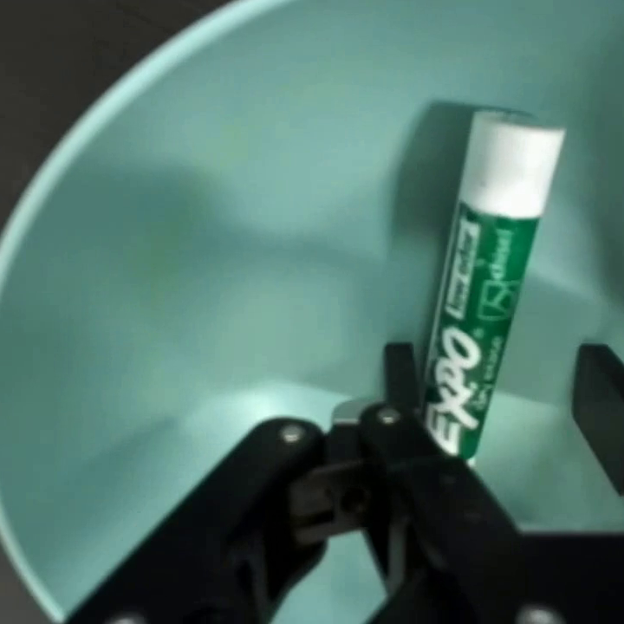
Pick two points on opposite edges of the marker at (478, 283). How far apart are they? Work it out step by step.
True span ≈ 1.8 cm
Opposite edges: (442, 274), (519, 294)
Span in the image = √((519 − 442)² + (294 − 274)²) = 80 px
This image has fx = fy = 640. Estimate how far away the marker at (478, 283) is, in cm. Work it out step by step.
Distance from the camera = focal length × true span / span in the image = 640 × 1.8 / 80 = 14.4 cm
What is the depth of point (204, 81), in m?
0.084
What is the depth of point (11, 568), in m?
0.212
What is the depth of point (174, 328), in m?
0.139
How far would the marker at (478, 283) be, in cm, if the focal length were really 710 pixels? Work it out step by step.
Distance from the camera = focal length × true span / span in the image = 710 × 1.8 / 80 = 16.0 cm
